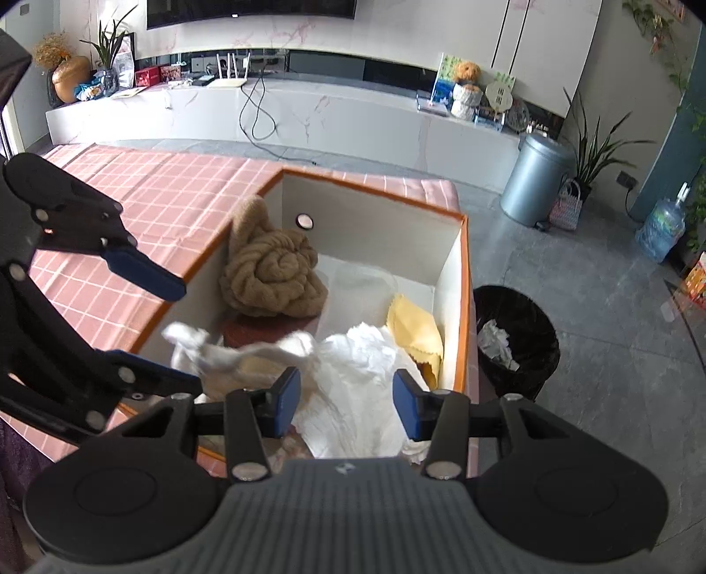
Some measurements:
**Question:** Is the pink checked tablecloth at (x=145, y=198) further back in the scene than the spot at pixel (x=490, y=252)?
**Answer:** no

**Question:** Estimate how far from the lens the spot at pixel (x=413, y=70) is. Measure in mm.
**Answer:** I'd say 1377 mm.

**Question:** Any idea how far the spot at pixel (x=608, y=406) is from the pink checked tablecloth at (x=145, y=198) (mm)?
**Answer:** Around 1345 mm, point to point.

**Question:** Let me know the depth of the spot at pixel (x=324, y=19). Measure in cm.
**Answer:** It's 121.5 cm away.

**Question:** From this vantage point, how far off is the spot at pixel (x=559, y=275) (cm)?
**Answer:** It's 117.0 cm away.

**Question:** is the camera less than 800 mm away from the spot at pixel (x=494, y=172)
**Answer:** no

